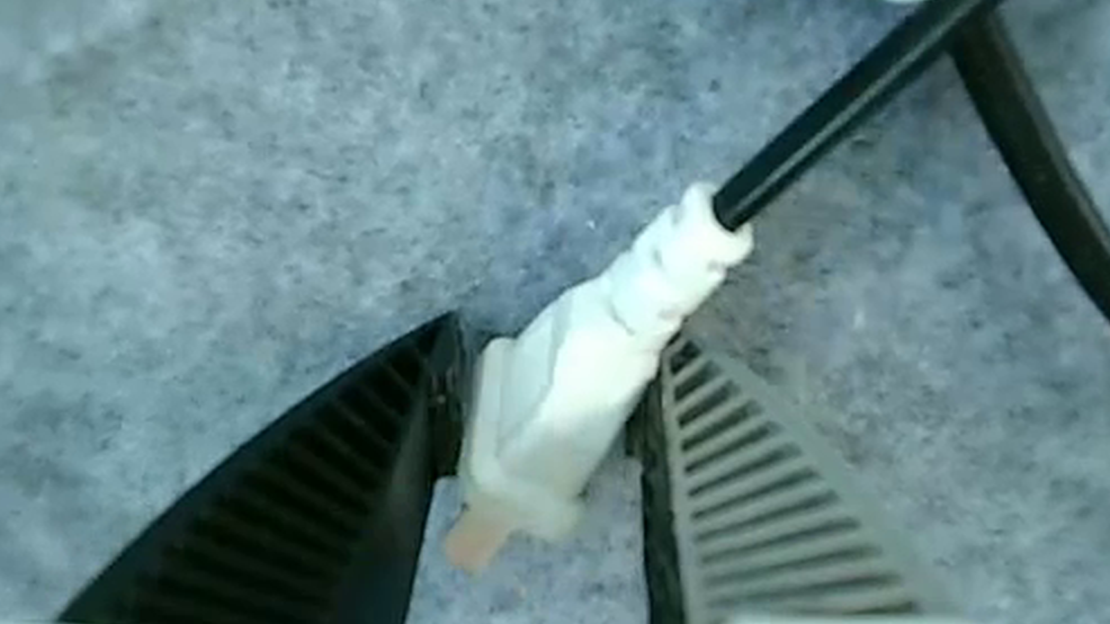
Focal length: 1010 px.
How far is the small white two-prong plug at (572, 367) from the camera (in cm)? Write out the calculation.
Physical size: about 1.5 cm
Edge pixels: (521, 334), (634, 407)
Size in the image = sqrt((634 - 521)^2 + (407 - 334)^2) = 135 px
Distance from the camera = focal length * physical size / size in the image = 1010 * 1.5 / 135 = 11.2 cm
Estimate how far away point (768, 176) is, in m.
0.095
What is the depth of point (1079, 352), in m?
0.122
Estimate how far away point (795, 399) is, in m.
0.126
